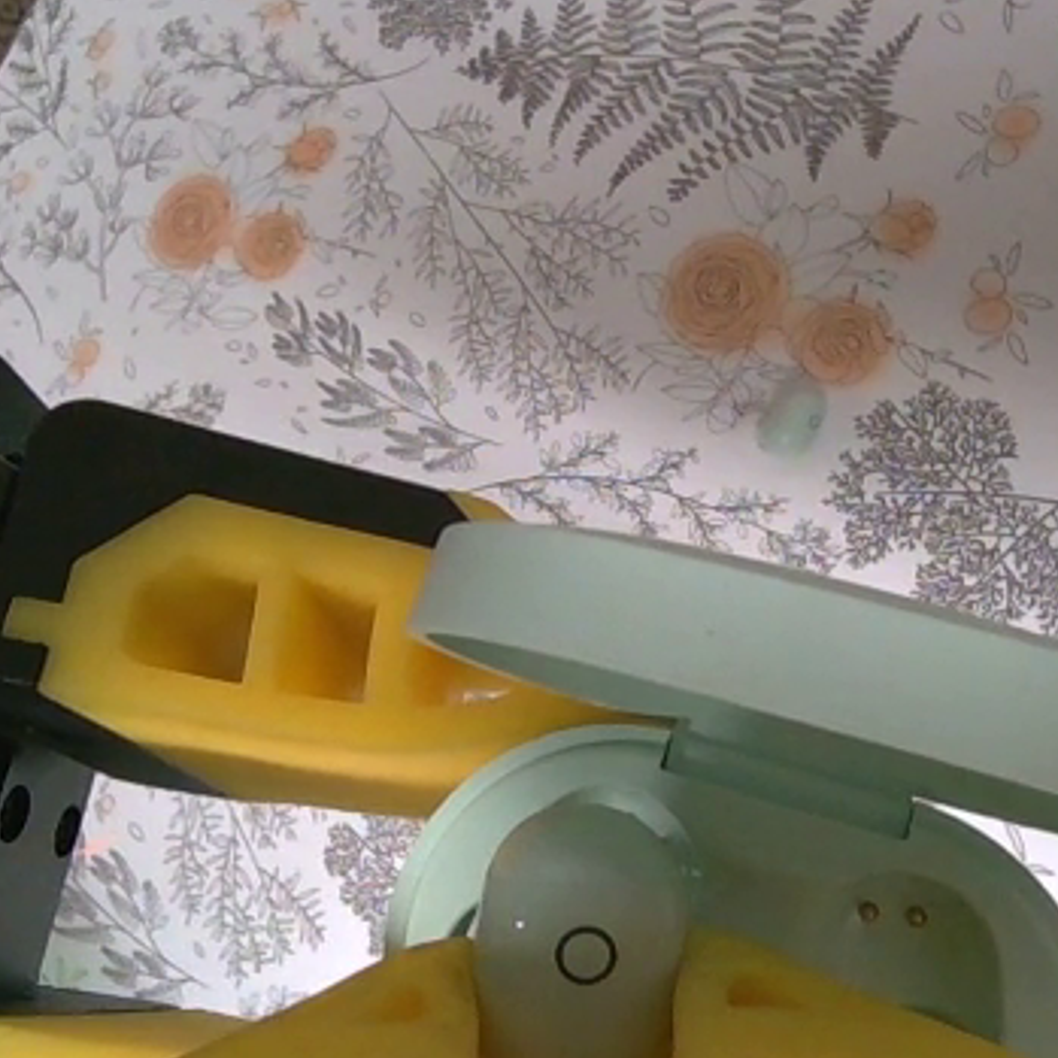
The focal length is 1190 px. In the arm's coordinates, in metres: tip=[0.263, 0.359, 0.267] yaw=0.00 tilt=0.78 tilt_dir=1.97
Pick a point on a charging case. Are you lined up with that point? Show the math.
Charging case: pixel (941, 944)
Where the gripper would land if it went straight down: (569, 998)
Offset right in the picture ≈ 0.028 m
Offset up in the picture ≈ 0.003 m
Picture right, in the arm's axes = (cos(yaw), sin(yaw)) = (cos(0.00), sin(0.00)) = (1.000, 0.000)
Picture up, in the arm's axes = (-sin(yaw), cos(yaw)) = (0.000, 1.000)
Move = offset right × picture right + offset up × picture up = 0.028 × (1.000, 0.000) + 0.003 × (0.000, 1.000) = (0.028, 0.003) m
New position = tip + move = (0.263, 0.359) + (0.028, 0.003) = (0.291, 0.362) m
Length of the move = √(0.028² + 0.003²) = 0.028 m
Lined up (within 0.02 m)? 0.028 ≥ 0.02, so no
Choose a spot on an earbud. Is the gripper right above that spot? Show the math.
Earbud: pixel (580, 920)
Where the gripper would land if it went straight down: (569, 998)
Offset right in the picture ≈ 0.006 m
Offset up in the picture ≈ 0.006 m
Picture right, in the arm's axes = (cos(yaw), sin(yaw)) = (cos(0.00), sin(0.00)) = (1.000, 0.000)
Picture up, in the arm's axes = (-sin(yaw), cos(yaw)) = (0.000, 1.000)
Move = offset right × picture right + offset up × picture up = 0.006 × (1.000, 0.000) + 0.006 × (0.000, 1.000) = (0.006, 0.006) m
New position = tip + move = (0.263, 0.359) + (0.006, 0.006) = (0.269, 0.365) m
Length of the move = √(0.006² + 0.006²) = 0.008 m
Lined up (within 0.02 m)? 0.008 < 0.02, so yes
